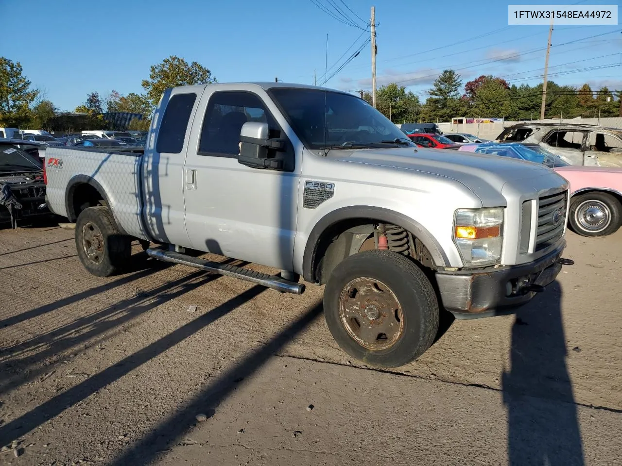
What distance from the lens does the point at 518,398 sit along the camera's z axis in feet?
10.7

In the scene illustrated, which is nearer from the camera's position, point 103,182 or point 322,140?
point 322,140

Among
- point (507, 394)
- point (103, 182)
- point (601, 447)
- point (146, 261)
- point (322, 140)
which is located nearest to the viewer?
point (601, 447)

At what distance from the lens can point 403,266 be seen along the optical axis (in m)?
3.38

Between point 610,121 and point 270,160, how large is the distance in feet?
132

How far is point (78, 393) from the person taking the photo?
3.35m

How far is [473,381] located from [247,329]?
78.5 inches

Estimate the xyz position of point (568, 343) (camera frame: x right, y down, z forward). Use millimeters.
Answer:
(2166, 931, 4117)

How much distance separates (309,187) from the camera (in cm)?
379

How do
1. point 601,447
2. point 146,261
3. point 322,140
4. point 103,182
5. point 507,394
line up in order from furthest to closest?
point 146,261 → point 103,182 → point 322,140 → point 507,394 → point 601,447

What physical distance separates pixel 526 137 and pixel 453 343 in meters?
7.82

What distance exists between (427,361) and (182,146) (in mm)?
2971

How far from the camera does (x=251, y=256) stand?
4.37 meters

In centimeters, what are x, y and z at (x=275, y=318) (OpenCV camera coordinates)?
(-35, 83, 475)

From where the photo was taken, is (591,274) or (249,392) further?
(591,274)

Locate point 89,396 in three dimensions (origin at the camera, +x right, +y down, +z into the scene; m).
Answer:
(-1.50, 1.11, 3.31)

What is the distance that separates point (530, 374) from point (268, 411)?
195 centimetres

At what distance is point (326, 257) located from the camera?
4.07 m

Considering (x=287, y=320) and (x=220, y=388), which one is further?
(x=287, y=320)

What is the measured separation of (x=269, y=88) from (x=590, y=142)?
8.47m

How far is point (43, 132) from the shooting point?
38.1m

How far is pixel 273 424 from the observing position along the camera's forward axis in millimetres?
3012

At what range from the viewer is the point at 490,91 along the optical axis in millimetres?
72562
